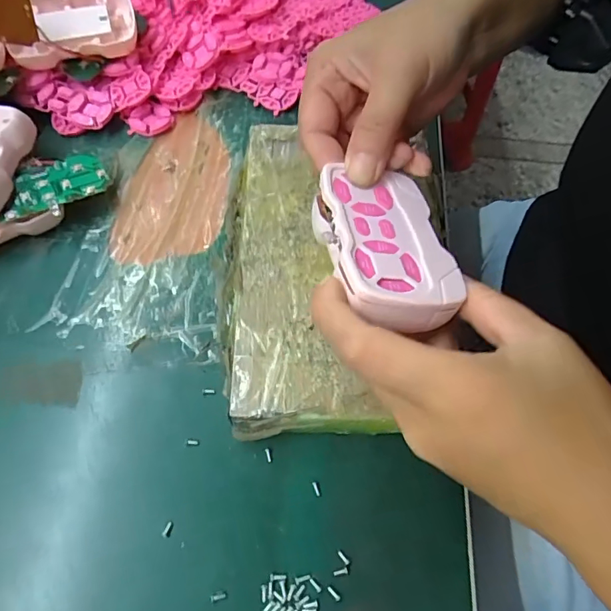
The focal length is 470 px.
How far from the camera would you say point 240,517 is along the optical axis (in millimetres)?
226

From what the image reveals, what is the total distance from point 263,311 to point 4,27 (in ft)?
0.836

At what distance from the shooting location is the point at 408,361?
163 millimetres

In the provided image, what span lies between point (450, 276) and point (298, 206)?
0.119 meters

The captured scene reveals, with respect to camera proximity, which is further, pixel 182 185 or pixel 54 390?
pixel 182 185

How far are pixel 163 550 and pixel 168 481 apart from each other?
1.18 inches

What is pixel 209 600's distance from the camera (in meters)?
0.207

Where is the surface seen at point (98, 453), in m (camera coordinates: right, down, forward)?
(-0.103, 0.073, 0.234)

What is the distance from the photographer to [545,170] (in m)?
1.412

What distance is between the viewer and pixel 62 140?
0.339m

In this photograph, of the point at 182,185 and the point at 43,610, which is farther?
the point at 182,185

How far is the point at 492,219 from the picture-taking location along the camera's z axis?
48.7cm

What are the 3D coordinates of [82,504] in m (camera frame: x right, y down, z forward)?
(-0.105, 0.094, 0.223)

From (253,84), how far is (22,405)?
281 mm

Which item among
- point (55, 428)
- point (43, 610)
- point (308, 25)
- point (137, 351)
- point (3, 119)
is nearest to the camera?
point (43, 610)

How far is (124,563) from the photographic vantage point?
21.3 centimetres

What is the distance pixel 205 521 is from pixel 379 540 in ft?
0.269

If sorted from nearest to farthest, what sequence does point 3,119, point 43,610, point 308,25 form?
point 43,610
point 3,119
point 308,25

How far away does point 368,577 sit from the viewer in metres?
0.213

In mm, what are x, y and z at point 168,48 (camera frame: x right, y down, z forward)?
(-105, -196, 362)

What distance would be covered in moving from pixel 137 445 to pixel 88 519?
0.125 feet

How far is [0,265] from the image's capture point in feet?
0.945

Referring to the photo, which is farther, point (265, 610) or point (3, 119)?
point (3, 119)
